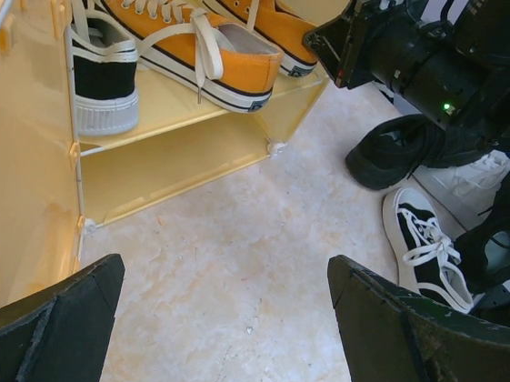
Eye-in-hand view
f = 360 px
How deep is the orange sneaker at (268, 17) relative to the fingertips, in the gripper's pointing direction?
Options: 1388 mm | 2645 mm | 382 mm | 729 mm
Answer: 382 mm
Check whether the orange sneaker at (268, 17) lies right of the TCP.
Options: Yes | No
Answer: Yes
